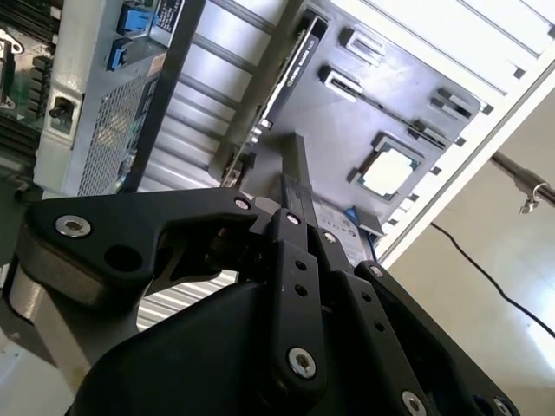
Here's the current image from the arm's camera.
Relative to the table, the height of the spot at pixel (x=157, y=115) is two centimetres.
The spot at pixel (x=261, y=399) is thirty-two centimetres above the table.
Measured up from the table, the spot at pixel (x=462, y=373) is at thirty centimetres.
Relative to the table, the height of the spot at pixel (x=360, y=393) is thirty-one centimetres.
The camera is thirty-five centimetres above the table.
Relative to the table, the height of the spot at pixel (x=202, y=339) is thirty-one centimetres.
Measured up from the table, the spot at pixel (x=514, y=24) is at zero centimetres.
